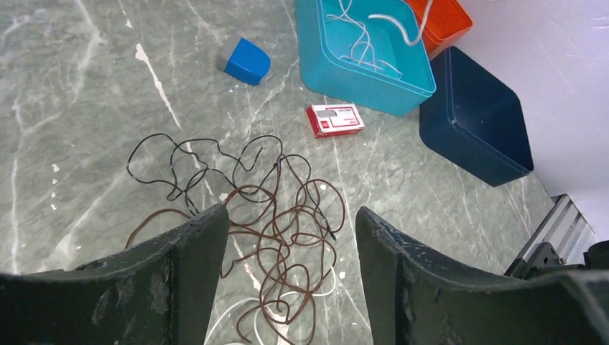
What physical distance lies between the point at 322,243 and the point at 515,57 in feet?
1.95

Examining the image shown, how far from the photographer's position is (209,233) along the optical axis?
0.12 meters

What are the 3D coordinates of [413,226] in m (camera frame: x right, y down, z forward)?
(0.137, 0.065, 0.388)

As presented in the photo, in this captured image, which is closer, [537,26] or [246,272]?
[246,272]

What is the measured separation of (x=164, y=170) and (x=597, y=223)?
0.79 meters

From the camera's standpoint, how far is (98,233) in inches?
9.05

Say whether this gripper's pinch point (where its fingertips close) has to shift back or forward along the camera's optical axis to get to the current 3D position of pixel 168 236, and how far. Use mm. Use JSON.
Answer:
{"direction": "back", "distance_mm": 47}

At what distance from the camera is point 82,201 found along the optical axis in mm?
233

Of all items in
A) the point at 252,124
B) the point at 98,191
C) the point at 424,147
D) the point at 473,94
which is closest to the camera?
the point at 98,191

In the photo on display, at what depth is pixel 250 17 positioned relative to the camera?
0.40 meters

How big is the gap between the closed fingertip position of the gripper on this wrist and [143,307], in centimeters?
8.5

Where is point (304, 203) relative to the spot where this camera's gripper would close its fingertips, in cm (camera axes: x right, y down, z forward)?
(0.7, 1.2, 16.8)

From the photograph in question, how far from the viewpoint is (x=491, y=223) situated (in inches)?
18.51

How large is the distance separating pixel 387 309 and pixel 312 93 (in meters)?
0.33

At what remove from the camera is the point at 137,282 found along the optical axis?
6.9 cm

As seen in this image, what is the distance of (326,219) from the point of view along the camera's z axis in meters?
0.33

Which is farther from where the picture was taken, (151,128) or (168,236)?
(151,128)

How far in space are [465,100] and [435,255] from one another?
1.872ft

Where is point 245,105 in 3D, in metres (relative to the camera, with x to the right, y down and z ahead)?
(-0.064, -0.075, 0.338)

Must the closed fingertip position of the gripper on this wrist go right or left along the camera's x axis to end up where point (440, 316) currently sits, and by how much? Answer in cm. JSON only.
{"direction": "right", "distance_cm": 3.2}

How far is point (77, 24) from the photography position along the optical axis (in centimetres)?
28.4

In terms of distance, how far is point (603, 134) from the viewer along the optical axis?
559 mm

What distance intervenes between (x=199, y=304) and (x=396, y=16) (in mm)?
539

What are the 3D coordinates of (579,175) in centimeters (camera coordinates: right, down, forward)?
(54.6, 0.1, 60.5)

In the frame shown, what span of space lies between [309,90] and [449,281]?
0.36 m

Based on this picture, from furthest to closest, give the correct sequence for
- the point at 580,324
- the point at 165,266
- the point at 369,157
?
the point at 369,157 → the point at 165,266 → the point at 580,324

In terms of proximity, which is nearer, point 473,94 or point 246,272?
point 246,272
